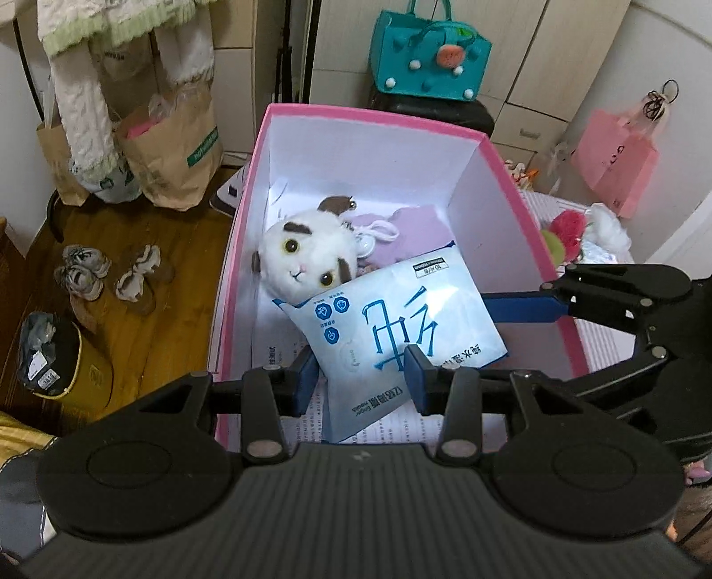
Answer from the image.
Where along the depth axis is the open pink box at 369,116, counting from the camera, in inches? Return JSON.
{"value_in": 10.4}
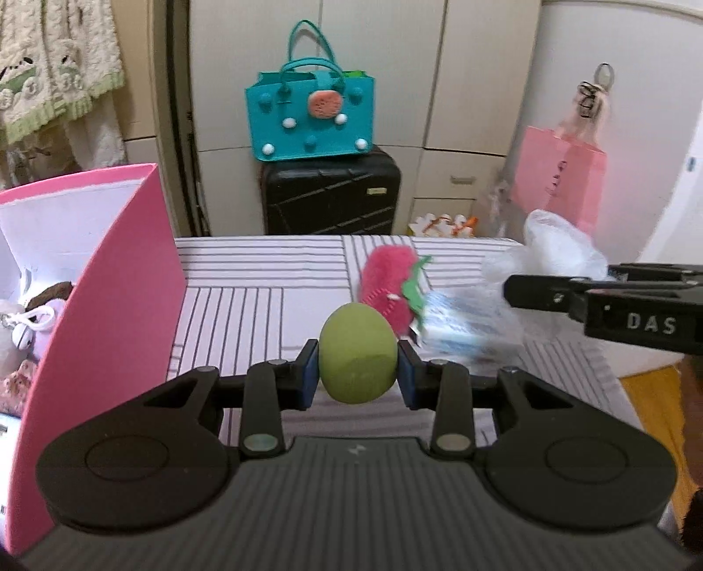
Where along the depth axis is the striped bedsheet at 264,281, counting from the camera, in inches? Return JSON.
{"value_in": 10.4}
